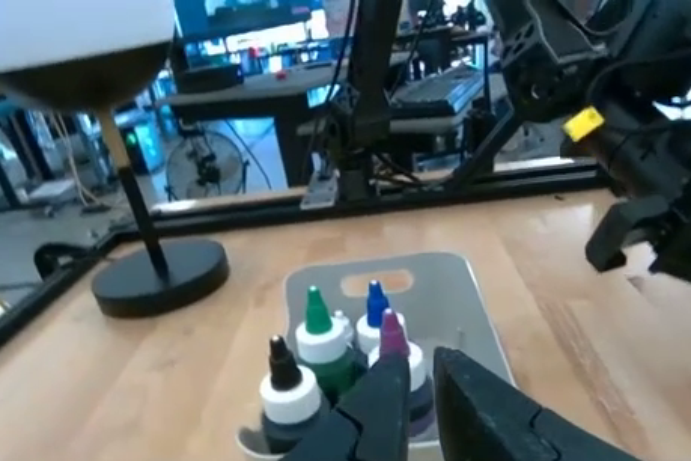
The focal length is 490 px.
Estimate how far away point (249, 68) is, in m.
1.324
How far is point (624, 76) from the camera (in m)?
0.351
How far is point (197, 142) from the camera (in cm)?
338.4
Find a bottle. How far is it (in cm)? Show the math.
Pixel: (292, 398)
Opposite edges: (261, 403), (315, 378)
Span in the image = √((315 − 261)² + (403 − 378)²) = 60 px
Real span ≈ 2.9 cm
Distance = focal length × real span ÷ span in the image = 490 × 2.9 ÷ 60 = 23.7 cm
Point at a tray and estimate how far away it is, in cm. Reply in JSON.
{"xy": [438, 302], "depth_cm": 40.1}
